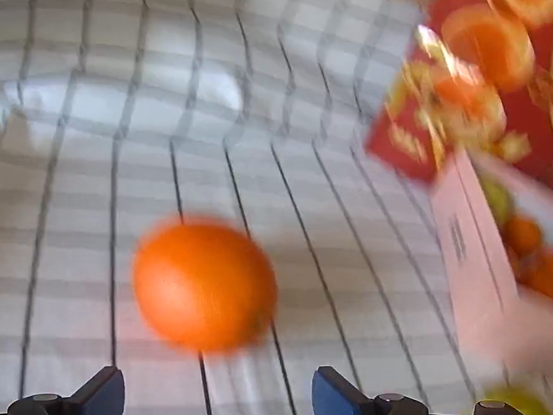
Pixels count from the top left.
- Give me the width of the large orange near 202,280, please.
[A] 0.10 meters
[B] 0.07 meters
- [B]
- Estimate the distance between the camera and the large orange near 202,280.
[A] 0.21 meters
[B] 0.13 meters
- [A]
